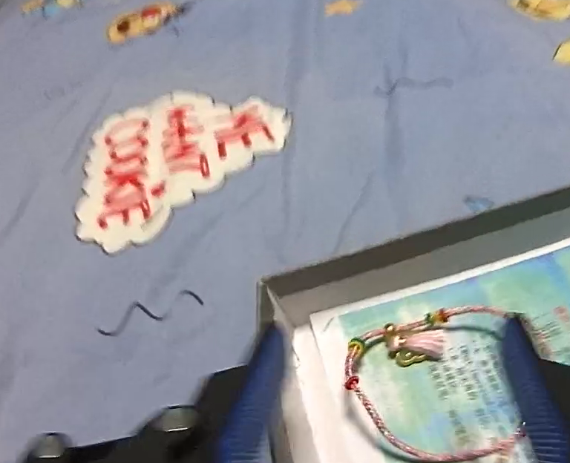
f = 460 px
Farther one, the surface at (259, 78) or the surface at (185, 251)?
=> the surface at (259, 78)
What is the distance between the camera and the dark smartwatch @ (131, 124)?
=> not in this picture
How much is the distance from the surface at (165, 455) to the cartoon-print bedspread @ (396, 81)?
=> 12.1 inches
